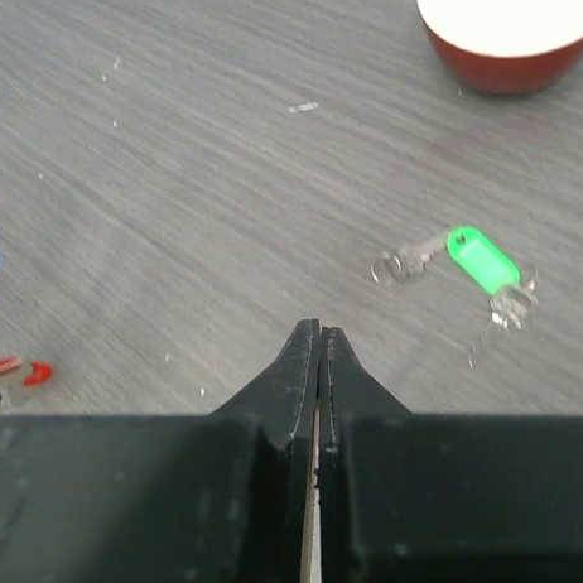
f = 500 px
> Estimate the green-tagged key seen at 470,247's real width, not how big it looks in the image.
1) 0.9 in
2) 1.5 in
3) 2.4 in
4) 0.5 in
1
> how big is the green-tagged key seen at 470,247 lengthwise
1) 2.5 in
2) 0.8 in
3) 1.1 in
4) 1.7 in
4
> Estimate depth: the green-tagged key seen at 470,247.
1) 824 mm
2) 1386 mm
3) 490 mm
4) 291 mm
4
